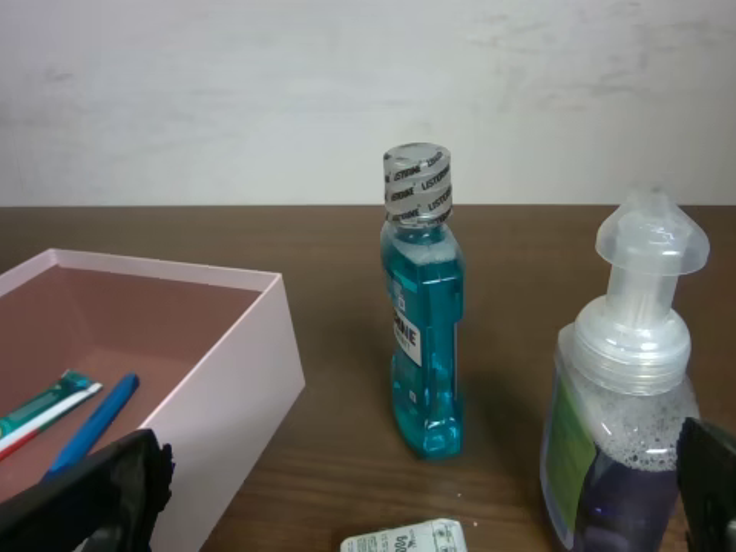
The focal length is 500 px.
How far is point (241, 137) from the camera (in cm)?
62.0
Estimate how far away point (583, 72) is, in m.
0.528
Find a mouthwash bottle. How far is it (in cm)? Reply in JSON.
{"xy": [423, 262], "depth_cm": 22.7}
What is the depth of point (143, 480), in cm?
8.7
